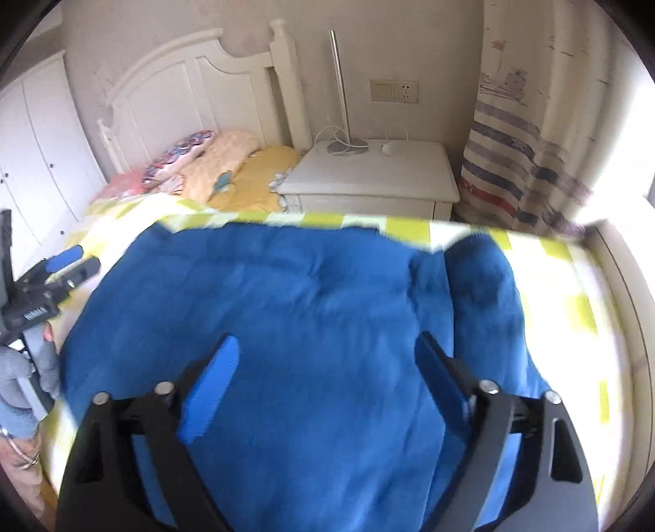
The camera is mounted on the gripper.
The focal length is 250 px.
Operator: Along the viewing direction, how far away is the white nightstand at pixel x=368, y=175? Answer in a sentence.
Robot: Its depth is about 70.4 centimeters.
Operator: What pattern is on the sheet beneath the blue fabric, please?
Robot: Yellow and white checks
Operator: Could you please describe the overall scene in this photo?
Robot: A bedroom is seen from a gripper's camera, with a large blue piece of fabric spread over a bed. Pillows lie near a white headboard, and a white nightstand stands beside it. A second gripper and a gloved hand are visible at the left edge.
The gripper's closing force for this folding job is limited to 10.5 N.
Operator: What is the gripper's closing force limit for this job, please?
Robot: The closing force limit is 10.5 N.
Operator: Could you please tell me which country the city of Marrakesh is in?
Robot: Morocco
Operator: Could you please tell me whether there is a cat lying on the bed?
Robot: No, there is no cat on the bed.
